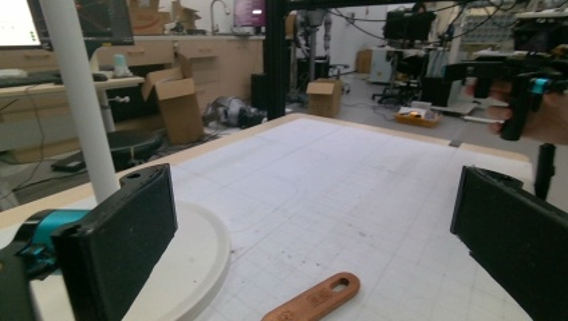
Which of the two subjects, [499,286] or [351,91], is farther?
[351,91]

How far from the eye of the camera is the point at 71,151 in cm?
226.4

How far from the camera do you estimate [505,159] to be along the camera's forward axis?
54.0cm

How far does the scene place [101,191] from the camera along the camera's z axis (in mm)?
247

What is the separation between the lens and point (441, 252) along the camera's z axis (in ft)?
1.008

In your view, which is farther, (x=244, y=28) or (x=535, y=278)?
(x=244, y=28)

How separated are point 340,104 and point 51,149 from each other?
3.113 m

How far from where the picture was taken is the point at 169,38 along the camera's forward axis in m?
2.647

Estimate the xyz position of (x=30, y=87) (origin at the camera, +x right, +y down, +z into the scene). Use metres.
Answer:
(-1.106, -0.317, 1.255)

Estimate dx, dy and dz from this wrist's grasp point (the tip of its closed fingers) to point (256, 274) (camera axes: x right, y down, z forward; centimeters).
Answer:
(-3.6, 10.2, 16.4)

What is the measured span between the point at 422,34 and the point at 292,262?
150.79 inches

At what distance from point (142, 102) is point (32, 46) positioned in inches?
46.66

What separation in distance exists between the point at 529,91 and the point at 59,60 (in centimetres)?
45.9

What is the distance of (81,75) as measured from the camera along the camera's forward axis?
21.2cm

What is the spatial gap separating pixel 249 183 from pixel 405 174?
0.837 ft

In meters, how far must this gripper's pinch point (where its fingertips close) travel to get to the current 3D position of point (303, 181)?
0.343

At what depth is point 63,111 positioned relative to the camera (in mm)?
1681

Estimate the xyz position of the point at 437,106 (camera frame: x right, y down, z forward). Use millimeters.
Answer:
(1848, -655, 3496)

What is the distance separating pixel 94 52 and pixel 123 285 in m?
1.858

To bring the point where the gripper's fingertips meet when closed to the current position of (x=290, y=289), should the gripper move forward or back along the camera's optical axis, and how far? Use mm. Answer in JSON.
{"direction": "forward", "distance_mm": 148}

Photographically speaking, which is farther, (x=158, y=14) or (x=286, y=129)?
(x=158, y=14)

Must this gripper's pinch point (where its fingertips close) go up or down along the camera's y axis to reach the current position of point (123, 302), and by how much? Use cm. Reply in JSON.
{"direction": "down", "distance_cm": 2.6}

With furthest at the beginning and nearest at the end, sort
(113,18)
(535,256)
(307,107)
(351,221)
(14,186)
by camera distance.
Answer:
(307,107), (14,186), (113,18), (351,221), (535,256)

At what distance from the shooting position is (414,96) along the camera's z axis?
149.72 inches

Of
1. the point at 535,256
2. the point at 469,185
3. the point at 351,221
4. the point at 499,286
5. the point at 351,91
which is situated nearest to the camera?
the point at 535,256

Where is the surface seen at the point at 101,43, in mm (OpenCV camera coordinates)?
(-977, -625, 1538)

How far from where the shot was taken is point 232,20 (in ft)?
11.918
